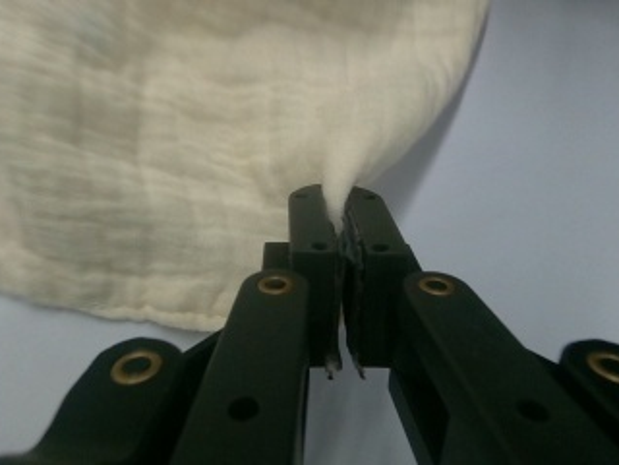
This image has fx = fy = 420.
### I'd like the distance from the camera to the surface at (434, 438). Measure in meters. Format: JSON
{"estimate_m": 0.069}

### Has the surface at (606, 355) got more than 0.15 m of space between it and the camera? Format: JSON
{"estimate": false}

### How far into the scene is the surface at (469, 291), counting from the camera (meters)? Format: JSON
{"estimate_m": 0.076}

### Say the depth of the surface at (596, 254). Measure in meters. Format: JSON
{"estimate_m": 0.147}

